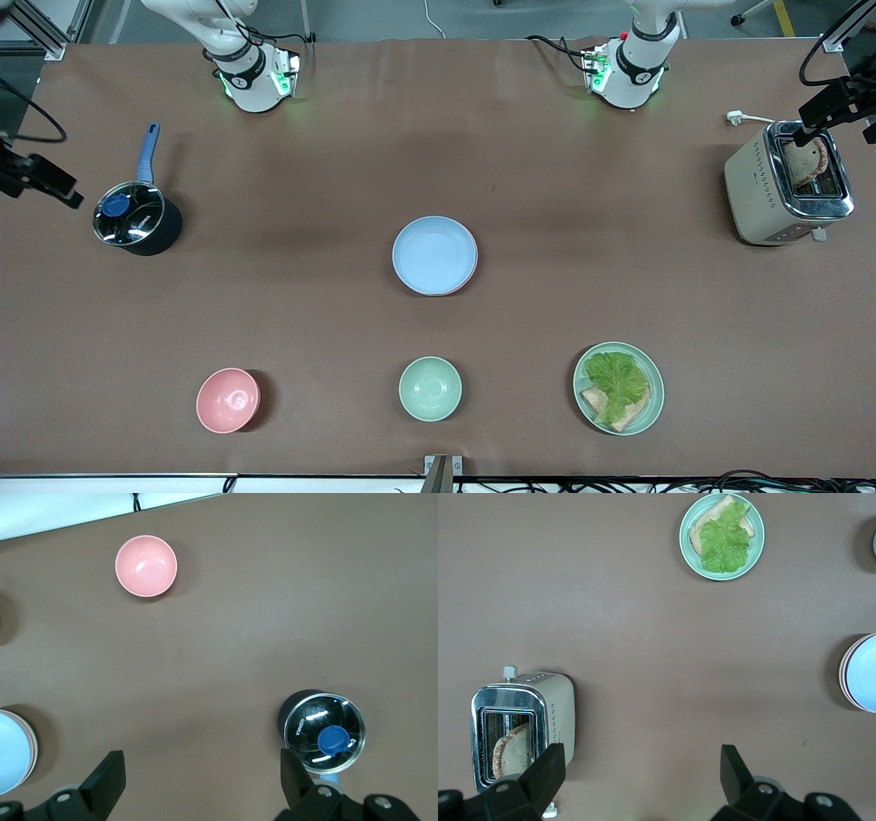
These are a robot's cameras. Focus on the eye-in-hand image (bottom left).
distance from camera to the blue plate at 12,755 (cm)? ~61.0 centimeters
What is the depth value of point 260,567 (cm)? ~62.5 centimeters
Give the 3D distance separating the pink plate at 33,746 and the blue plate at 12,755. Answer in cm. ~6.1 centimeters
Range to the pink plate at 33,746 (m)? ~0.599 meters
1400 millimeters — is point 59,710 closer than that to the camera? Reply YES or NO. YES
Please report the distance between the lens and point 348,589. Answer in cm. ~62.5 centimeters
